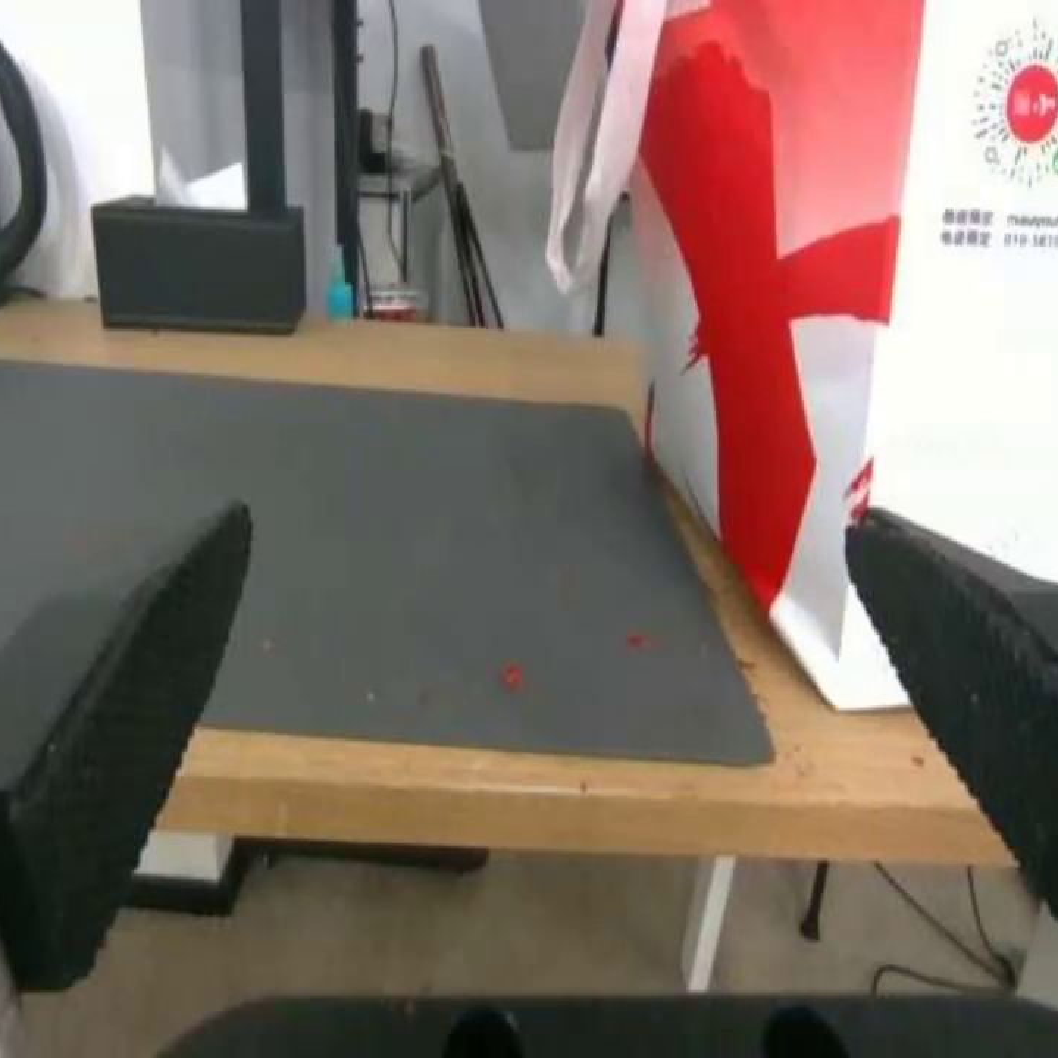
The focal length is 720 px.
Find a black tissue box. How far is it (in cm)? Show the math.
Pixel: (185, 269)
Edges: (95, 261), (304, 268)
Size in the image = √((304 − 95)² + (268 − 261)²) = 209 px
Real size ≈ 21.3 cm
Depth = focal length × real size ÷ size in the image = 720 × 21.3 ÷ 209 = 73.4 cm
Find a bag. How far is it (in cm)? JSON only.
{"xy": [910, 215], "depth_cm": 27.7}
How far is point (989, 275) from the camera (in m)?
0.280
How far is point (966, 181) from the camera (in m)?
0.274
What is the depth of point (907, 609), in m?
0.108
